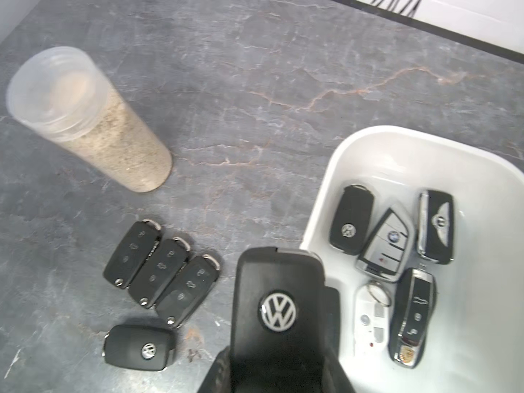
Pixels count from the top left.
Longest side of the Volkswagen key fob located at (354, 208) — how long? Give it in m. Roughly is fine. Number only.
0.07
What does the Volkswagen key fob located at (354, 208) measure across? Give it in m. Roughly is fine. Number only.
0.03
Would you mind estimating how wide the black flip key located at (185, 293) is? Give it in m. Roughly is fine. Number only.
0.03
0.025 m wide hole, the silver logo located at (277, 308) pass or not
yes
